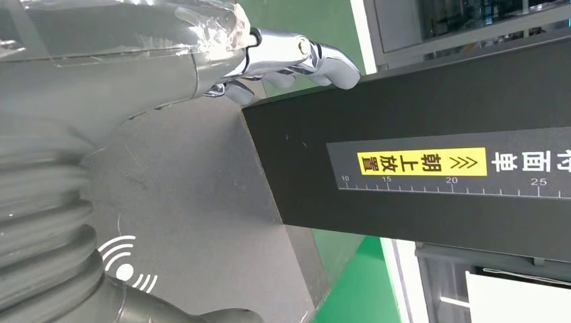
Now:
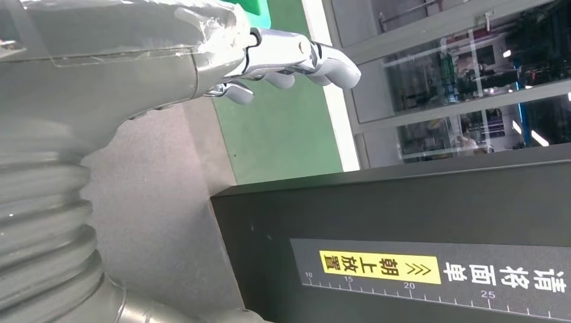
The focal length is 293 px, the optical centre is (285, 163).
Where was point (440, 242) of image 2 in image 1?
[489, 131]
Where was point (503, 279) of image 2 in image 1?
[559, 164]
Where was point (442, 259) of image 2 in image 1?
[492, 149]
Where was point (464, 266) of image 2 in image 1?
[516, 154]
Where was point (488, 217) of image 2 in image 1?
[553, 96]
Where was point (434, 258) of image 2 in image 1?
[483, 149]
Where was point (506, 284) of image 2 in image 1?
[562, 169]
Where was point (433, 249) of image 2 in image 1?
[482, 139]
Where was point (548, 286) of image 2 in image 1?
out of view
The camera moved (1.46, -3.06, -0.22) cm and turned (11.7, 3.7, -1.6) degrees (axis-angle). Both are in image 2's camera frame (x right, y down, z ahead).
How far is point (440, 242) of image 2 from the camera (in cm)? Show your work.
In image 1: (489, 131)
Lens distortion: small
Corrected for the turn = (489, 131) rotated by (-11.7, -3.7, 1.6) degrees = (462, 196)
Parallax in y = 196 - 242 = -46 px
Pixels from centre = 196 - 163 = 33 px
Depth = (focal length × move down - pixels from centre × move ahead) / parallax = (293 × (-3.06) - 33 × (-0.22)) / (-46) = (-896.58 - (-7.26)) / (-46) = -889.32 / (-46) = 19.3 cm
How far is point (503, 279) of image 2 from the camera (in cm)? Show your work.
In image 1: (559, 164)
Lens distortion: small
Corrected for the turn = (559, 164) rotated by (-11.7, -3.7, 1.6) degrees = (530, 230)
Parallax in y = 230 - 279 = -49 px
Pixels from centre = 230 - 163 = 67 px
Depth = (focal length × move down - pixels from centre × move ahead) / parallax = (293 × (-3.06) - 67 × (-0.22)) / (-49) = (-896.58 - (-14.74)) / (-49) = -881.84 / (-49) = 18.0 cm
